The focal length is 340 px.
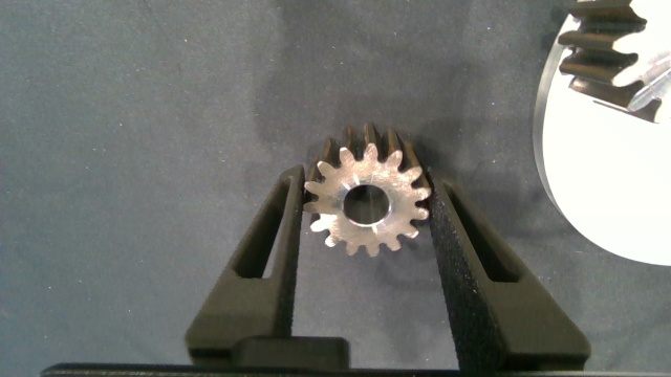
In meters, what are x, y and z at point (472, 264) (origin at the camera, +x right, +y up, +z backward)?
(0.032, -0.018, -0.080)

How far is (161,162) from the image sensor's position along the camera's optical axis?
140 mm

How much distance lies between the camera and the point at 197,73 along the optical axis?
0.406 feet

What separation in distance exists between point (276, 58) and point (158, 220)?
0.090m

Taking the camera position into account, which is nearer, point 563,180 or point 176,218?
point 563,180

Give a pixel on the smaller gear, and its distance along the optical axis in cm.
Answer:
[367,202], 12.5 cm

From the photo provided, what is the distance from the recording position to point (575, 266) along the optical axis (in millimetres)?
152

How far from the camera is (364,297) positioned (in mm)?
166

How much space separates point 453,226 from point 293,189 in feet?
0.160

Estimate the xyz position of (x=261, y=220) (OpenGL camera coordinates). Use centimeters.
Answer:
(-2.0, -0.9, -9.5)

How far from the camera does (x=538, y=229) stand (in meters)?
0.145

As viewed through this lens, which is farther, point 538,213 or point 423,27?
point 538,213

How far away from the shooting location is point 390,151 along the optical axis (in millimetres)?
112

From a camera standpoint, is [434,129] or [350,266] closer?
[434,129]

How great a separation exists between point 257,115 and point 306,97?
2.0 centimetres

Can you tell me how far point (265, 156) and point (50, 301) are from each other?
14.9cm

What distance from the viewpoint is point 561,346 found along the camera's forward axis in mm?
63

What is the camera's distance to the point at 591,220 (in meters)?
0.134
